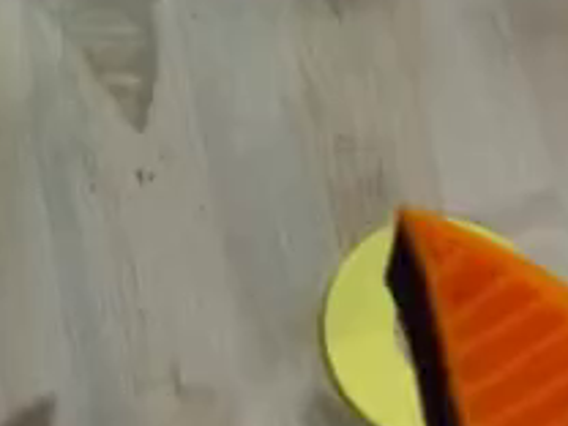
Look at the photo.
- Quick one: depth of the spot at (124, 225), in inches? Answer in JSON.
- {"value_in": 15.9}
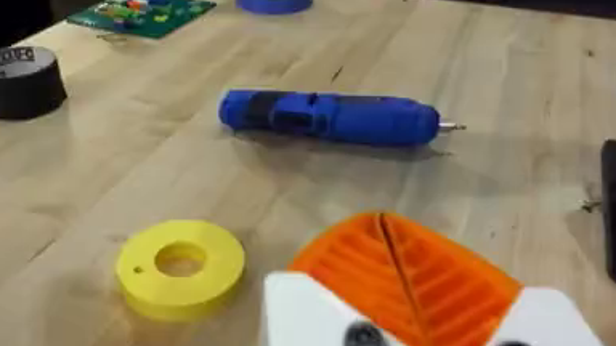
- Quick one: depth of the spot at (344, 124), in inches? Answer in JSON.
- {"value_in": 21.7}
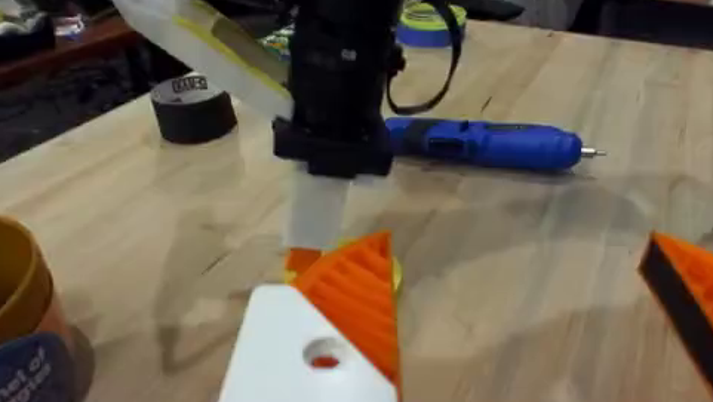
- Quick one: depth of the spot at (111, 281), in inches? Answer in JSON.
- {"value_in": 17.3}
